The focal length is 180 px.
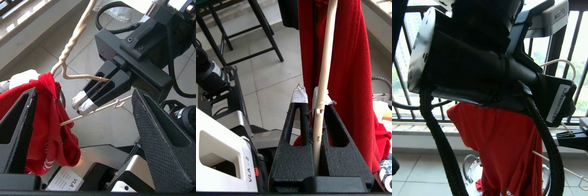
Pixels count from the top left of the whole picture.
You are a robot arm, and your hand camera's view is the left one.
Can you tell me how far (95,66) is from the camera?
3.768 feet

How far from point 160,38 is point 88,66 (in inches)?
37.05

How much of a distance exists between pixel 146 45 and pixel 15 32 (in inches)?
32.58

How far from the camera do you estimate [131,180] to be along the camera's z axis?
479 millimetres

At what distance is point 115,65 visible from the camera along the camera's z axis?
228 mm

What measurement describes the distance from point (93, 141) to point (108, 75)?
79.3 centimetres

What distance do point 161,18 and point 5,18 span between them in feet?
2.876

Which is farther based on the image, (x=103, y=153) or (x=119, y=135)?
(x=119, y=135)

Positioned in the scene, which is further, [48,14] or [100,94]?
[48,14]

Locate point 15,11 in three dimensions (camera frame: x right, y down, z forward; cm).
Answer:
(-42.2, -44.3, 85.2)

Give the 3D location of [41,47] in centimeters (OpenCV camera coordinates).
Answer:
(-36.9, -33.1, 112.1)

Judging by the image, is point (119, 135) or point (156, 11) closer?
point (156, 11)

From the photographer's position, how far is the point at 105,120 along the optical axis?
1.027 metres

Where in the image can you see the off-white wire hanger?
(69, 46)

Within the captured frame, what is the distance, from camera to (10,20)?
0.829 m

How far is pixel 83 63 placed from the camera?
3.727 ft

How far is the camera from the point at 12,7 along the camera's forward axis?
82.9cm

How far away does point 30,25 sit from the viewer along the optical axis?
917 mm
